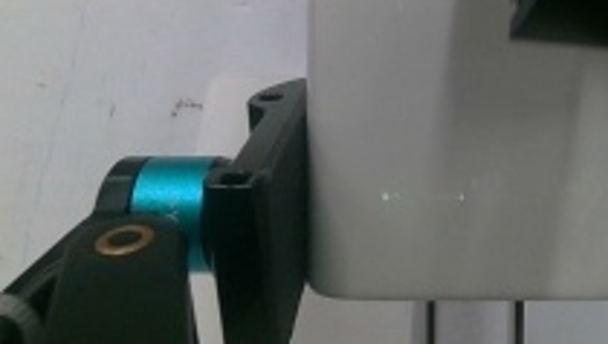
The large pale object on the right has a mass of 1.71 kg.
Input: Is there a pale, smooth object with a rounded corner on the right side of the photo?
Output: Yes, a pale, smooth object with a rounded corner fills much of the right side.
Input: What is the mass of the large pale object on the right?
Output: Its mass is 1.71 kg.
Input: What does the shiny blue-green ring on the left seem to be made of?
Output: It seems to be made of metal with a coloured finish.
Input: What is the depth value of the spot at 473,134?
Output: 8.5 cm.
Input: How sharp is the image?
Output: The image is rather soft and grainy, with little fine detail.
